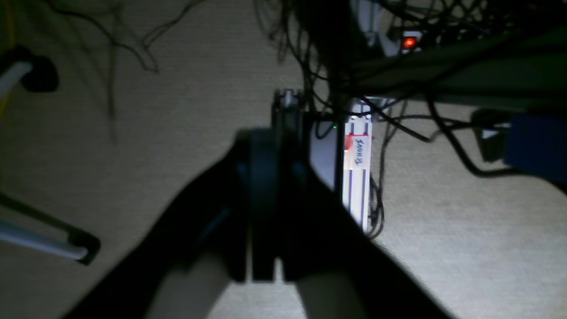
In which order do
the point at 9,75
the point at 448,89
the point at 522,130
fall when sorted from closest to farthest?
the point at 522,130, the point at 448,89, the point at 9,75

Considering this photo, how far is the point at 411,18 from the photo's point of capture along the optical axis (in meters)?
0.713

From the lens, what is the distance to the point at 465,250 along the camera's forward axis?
91.9cm

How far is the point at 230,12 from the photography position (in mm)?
762

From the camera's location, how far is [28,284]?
2.781ft

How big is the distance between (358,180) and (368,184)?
26 mm

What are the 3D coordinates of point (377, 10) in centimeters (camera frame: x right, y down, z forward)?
(17.5, -28.0, 70.3)

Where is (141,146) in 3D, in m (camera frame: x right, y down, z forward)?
(-0.326, -0.030, 0.802)

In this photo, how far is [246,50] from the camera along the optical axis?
77.9 centimetres

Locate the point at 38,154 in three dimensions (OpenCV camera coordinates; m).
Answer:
(-0.563, -0.011, 0.789)

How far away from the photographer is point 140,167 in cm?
81.1

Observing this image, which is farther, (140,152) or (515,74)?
(140,152)

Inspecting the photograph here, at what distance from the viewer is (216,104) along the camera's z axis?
0.797 meters

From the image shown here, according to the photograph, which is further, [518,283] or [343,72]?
[518,283]

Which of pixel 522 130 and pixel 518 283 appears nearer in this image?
pixel 522 130

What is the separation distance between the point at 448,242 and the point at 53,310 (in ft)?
3.400

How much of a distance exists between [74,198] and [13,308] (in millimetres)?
362

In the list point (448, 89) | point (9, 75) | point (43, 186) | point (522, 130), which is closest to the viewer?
point (522, 130)

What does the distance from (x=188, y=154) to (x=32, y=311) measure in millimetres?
598

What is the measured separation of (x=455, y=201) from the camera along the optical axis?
2.930 ft

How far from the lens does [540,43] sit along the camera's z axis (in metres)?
0.261

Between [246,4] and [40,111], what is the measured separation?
511 millimetres

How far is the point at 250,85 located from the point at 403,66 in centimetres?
39.5
